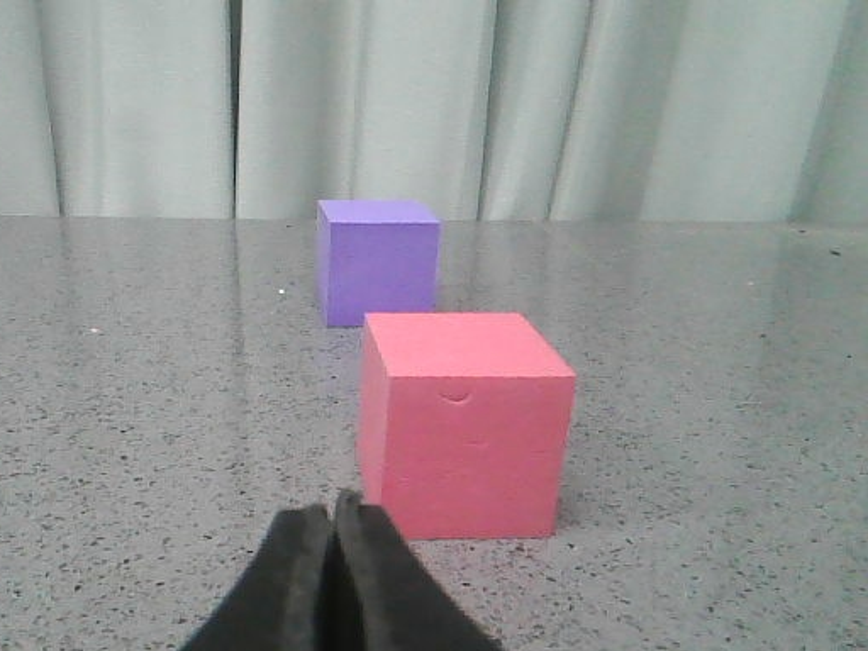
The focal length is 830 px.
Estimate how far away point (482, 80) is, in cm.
67.1
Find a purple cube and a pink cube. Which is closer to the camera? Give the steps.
Purple cube: at (378, 246), depth ≈ 44.7 cm
Pink cube: at (468, 394), depth ≈ 25.5 cm
Compare the depths: 25.5 < 44.7
Closer to the camera: pink cube
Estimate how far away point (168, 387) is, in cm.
38.5
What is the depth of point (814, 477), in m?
0.33
